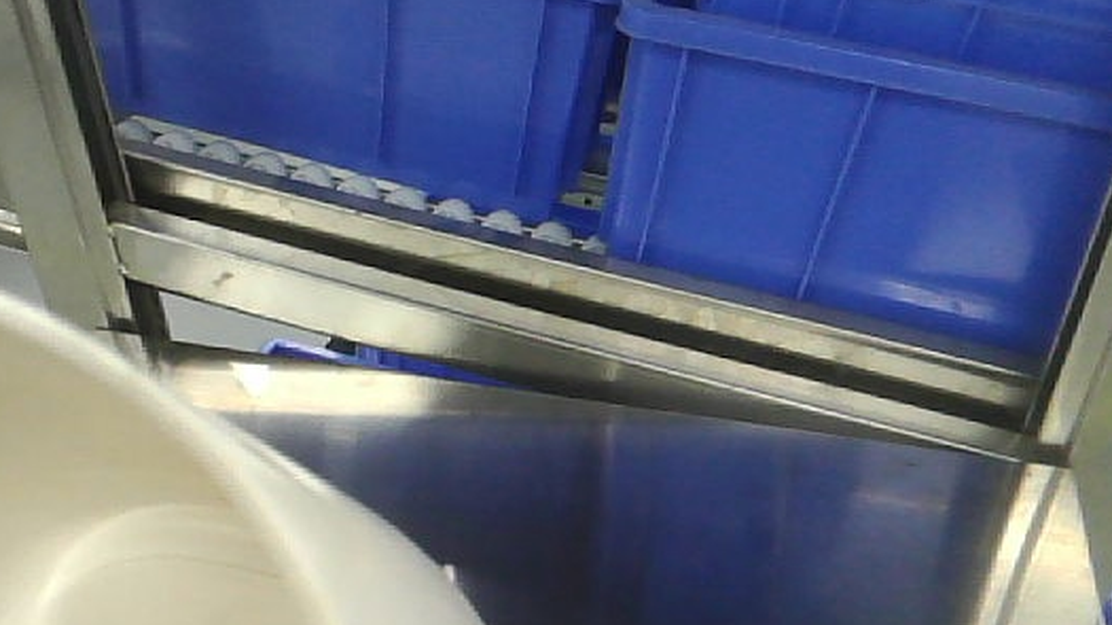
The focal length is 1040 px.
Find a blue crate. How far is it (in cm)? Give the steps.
Position in the image: (884, 183)
Edges: (832, 305), (880, 49)
Span in pixels = √((880 - 832)² + (305 - 49)²) = 260 px
True span ≈ 14.0 cm
Distance = focal length · true span / span in pixels = 1040 · 14.0 / 260 = 56.0 cm
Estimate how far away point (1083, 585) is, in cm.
46.1
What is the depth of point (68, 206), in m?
0.630
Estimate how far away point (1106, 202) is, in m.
0.473
